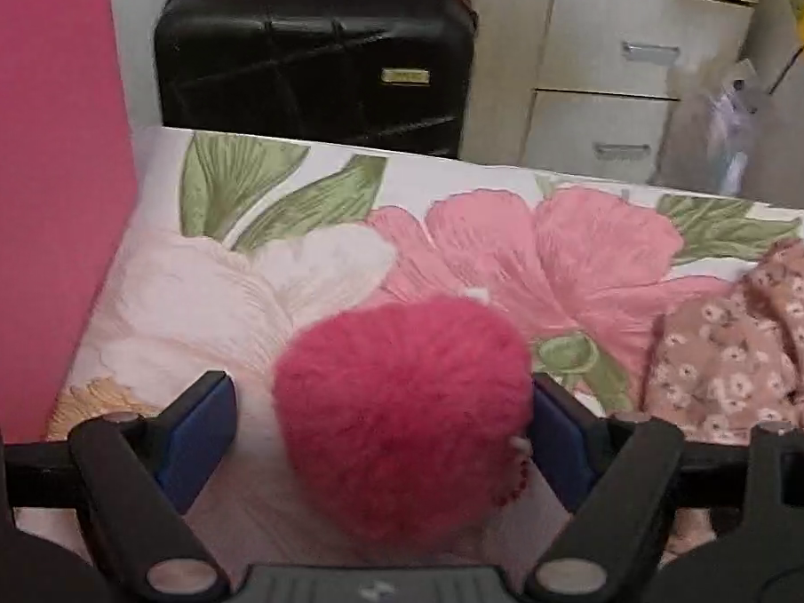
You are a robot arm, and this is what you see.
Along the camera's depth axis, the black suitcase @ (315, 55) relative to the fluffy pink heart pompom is farther.
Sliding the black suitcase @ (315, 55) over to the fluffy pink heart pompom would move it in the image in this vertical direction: down.
